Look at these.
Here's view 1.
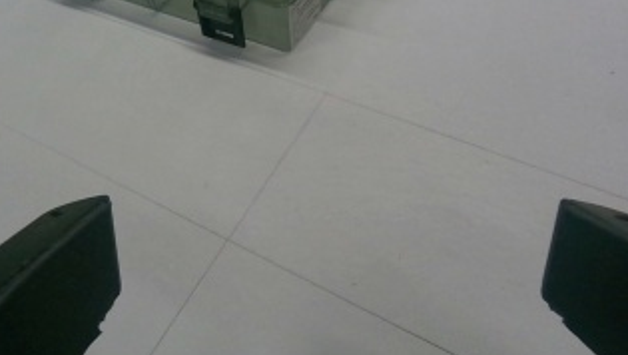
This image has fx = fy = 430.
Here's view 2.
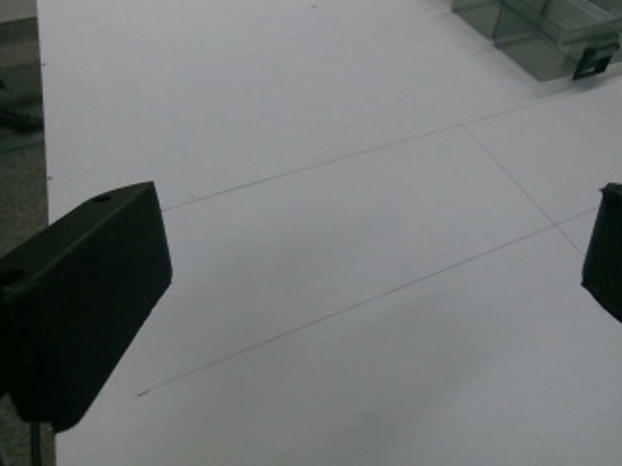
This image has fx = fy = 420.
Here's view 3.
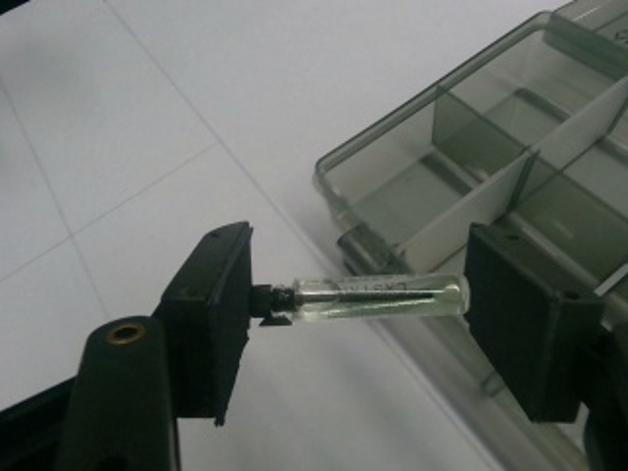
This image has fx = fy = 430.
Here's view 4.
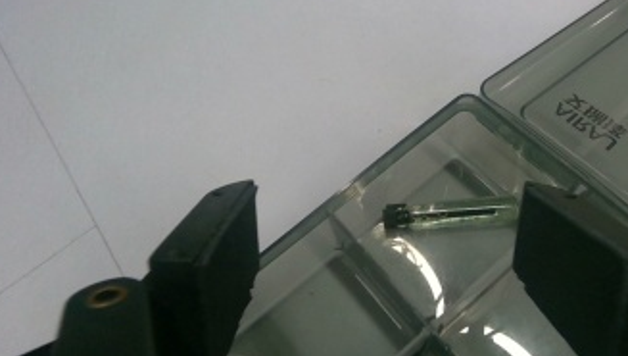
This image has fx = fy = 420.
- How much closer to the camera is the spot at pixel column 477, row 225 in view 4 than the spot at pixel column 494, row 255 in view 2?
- 5.1 centimetres
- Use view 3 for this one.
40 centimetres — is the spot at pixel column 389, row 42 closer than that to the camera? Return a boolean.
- true
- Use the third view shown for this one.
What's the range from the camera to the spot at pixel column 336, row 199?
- 15.9 centimetres
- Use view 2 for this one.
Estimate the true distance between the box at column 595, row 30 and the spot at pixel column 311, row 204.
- 23.4 centimetres
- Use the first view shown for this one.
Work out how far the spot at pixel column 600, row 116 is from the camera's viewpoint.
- 21.6 centimetres
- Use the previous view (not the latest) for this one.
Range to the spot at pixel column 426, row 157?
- 20.6 centimetres
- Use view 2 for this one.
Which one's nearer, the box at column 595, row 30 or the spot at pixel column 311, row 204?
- the spot at pixel column 311, row 204
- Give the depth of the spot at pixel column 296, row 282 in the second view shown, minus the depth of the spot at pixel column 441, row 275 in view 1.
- 3.0 centimetres
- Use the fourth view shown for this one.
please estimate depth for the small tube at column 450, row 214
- 16.4 centimetres
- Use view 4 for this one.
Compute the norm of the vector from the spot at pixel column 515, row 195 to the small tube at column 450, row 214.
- 2.8 centimetres
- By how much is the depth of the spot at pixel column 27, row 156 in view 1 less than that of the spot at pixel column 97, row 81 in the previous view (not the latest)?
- 7.0 centimetres
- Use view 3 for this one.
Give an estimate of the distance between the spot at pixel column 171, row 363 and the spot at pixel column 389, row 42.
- 24.1 centimetres
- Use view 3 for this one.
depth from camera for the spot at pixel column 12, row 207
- 24.1 centimetres
